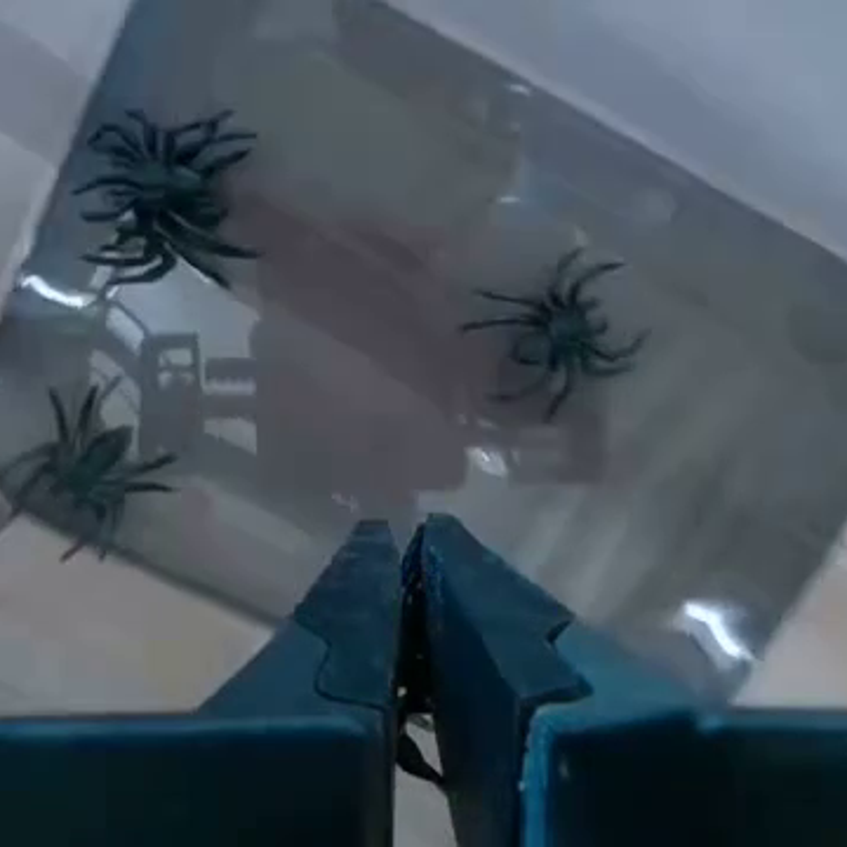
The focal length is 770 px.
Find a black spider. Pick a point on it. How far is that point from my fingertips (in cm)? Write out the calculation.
Where the fingertips would meet: pixel (419, 553), depth ≈ 10.9 cm
Black spider: pixel (172, 161), depth ≈ 14.5 cm
Ahead = object depth - fingertip depth = 14.5 - 10.9 = 3.6 cm
Right of the fingertips ≈ -4.3 cm
Down from the fingertips ≈ -6.8 cm
Distance = √(ahead² + right² + down²) = √(3.6² + (-4.3)² + (-6.8)²) = 8.8 cm
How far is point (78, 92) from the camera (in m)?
0.143
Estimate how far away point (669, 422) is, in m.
0.158
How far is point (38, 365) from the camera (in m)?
0.153
